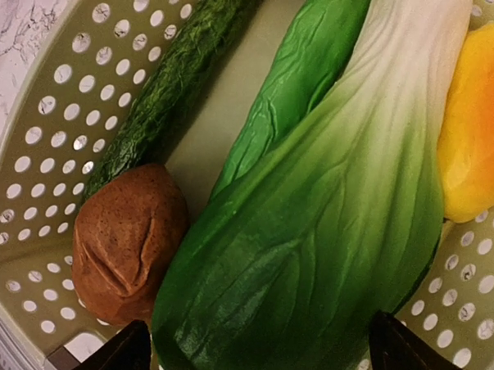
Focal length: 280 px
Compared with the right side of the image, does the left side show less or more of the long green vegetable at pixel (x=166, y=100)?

more

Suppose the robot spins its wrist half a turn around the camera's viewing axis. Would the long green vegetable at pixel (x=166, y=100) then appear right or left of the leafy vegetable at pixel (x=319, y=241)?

right

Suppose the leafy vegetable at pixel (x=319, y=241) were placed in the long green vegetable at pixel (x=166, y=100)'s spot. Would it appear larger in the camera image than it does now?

no

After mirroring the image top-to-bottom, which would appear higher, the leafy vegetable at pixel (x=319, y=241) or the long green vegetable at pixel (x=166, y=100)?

the leafy vegetable

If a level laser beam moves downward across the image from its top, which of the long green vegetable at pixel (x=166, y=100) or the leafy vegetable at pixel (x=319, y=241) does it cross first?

the long green vegetable

